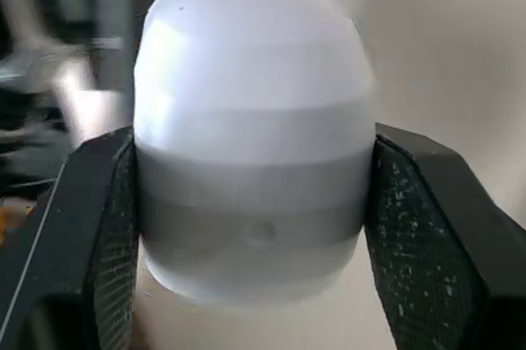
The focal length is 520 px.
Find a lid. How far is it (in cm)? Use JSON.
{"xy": [247, 128], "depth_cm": 7.7}
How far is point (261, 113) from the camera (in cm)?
7.6
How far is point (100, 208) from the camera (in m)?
0.066
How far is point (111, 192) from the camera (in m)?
0.072
